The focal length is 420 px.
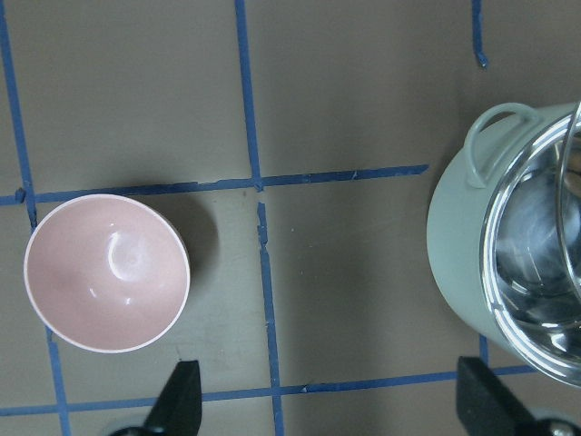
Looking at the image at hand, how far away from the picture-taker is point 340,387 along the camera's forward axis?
1.586 feet

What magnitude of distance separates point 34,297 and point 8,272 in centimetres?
10.8

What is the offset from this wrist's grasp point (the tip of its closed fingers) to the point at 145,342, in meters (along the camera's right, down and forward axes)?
(-0.150, 0.058, 0.229)

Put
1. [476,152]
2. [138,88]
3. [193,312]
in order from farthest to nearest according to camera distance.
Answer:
[193,312] > [138,88] > [476,152]

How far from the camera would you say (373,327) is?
477mm

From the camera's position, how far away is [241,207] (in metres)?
0.454

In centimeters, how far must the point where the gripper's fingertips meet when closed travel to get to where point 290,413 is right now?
36.6

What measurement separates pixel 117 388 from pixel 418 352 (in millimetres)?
345

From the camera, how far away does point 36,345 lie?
1.524 ft

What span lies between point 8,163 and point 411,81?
1.420 ft

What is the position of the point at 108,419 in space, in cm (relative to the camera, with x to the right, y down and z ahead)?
(-21.2, 23.1, 47.8)

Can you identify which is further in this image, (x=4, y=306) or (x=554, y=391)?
(x=554, y=391)

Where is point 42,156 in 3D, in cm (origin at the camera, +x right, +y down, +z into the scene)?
(-26.5, -6.3, 44.0)

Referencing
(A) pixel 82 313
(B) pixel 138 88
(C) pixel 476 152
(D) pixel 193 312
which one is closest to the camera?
(C) pixel 476 152

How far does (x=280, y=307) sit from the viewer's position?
46.9cm

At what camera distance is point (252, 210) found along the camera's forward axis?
45.5 centimetres

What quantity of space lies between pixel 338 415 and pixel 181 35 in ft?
1.484

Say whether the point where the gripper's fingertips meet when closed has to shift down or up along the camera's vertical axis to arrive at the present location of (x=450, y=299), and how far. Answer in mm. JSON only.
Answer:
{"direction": "down", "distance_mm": 27}

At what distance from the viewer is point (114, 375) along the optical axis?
47.2 cm

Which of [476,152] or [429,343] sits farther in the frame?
[429,343]

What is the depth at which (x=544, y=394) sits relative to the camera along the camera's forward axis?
49.5 cm

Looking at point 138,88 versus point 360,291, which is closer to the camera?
point 138,88

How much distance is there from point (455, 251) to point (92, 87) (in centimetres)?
39.9

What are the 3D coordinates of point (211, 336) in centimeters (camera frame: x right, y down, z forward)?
(-9.2, 13.4, 47.0)

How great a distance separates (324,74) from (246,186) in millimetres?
144

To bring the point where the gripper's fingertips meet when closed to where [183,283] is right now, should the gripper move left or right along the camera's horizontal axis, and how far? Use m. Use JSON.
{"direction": "left", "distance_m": 0.125}

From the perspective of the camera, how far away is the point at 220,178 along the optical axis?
450mm
